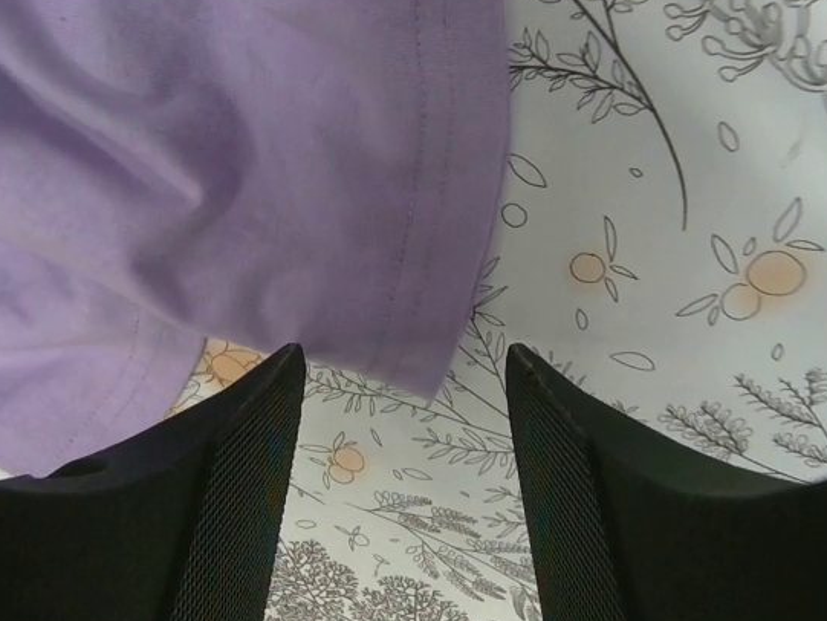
How far ahead along the tool axis is the lavender cloth @ <216, 120> from the TCP?
Answer:
40 mm
Relative to the gripper, is the lavender cloth @ <216, 120> on the left?
Answer:
yes
